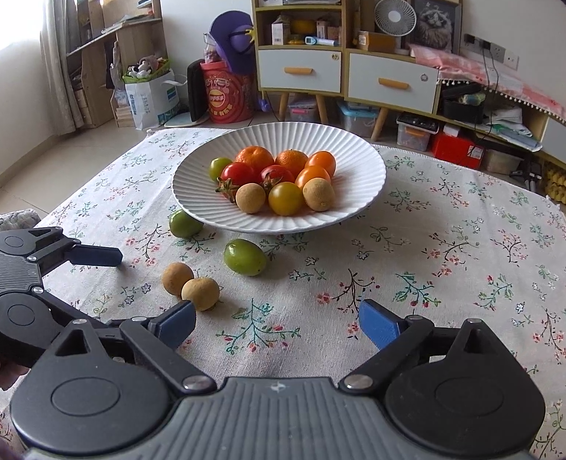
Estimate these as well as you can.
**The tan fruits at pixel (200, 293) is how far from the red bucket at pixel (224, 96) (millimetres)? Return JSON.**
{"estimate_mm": 1288}

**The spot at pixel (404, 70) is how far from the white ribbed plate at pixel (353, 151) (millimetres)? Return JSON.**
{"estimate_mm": 859}

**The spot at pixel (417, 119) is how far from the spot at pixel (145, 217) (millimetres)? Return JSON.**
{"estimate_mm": 1103}

